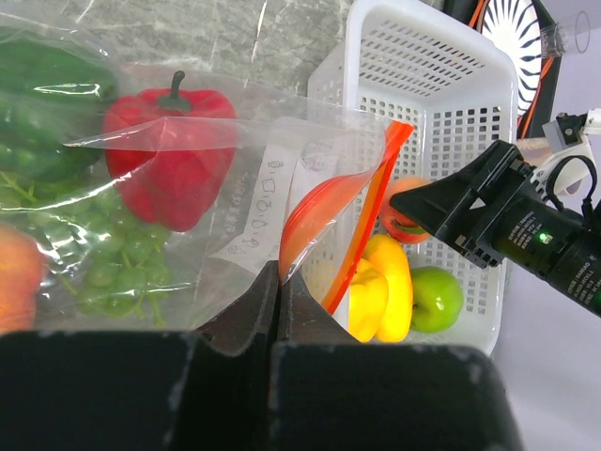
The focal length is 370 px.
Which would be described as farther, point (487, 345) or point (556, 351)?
point (556, 351)

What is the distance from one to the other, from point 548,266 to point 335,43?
0.29 m

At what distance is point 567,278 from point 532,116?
48.6 cm

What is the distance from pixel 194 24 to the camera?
301mm

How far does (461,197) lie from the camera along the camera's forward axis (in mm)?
323

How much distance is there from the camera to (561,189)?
341mm

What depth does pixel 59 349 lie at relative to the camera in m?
0.03

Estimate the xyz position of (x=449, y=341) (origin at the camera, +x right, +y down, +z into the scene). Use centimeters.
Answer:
(18.4, 13.9, 44.7)

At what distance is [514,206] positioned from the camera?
1.027 ft

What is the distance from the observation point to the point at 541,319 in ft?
2.23

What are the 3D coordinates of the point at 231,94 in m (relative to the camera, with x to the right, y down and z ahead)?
(-0.059, -0.117, 0.321)

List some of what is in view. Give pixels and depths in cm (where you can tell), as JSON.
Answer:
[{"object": "bag", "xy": [236, 189]}, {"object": "basket", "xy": [422, 56], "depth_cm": 35.7}]

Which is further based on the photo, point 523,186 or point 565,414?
point 565,414

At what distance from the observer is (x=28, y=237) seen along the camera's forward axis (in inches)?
8.79

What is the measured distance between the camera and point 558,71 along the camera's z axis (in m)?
0.69

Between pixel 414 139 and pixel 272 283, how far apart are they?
0.41 m

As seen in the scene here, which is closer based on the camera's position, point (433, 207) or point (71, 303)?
point (71, 303)

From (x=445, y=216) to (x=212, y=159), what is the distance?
209 mm
